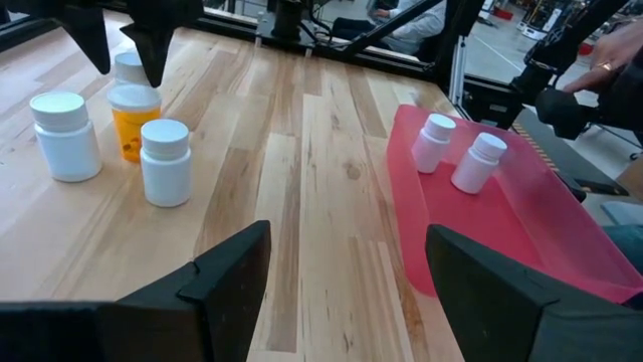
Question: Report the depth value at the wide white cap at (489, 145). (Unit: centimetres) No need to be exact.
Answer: Around 39 centimetres.

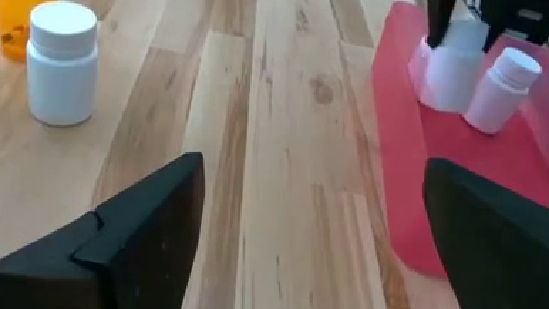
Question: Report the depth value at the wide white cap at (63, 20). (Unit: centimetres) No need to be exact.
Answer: Around 27 centimetres.

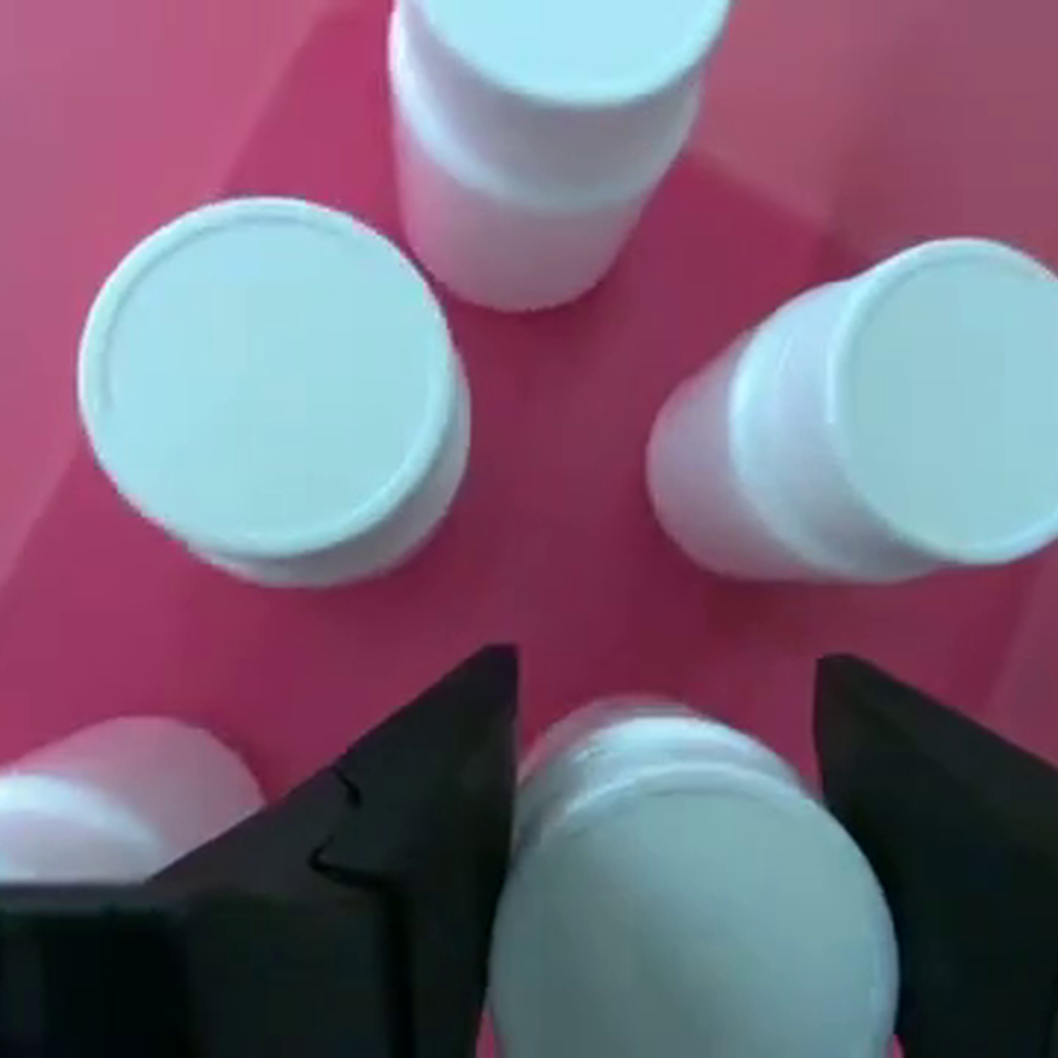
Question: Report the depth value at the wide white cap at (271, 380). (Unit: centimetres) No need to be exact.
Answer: Around 9 centimetres.

